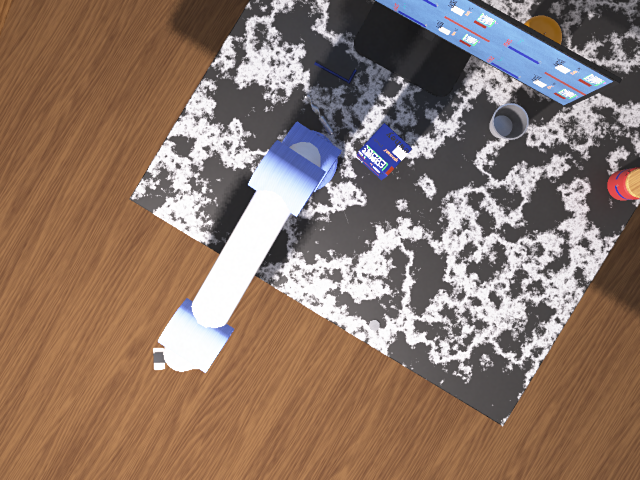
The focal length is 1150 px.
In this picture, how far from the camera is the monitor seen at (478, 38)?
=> About 2.00 meters.
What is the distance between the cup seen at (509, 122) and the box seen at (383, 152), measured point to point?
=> My estimate is 0.35 meters.
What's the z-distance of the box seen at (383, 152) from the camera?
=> The box seen at (383, 152) sits about 2.08 meters away.
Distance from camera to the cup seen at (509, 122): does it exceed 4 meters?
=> No
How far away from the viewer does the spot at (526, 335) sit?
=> That's 2.31 meters.
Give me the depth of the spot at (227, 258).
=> Looks like 1.97 meters.
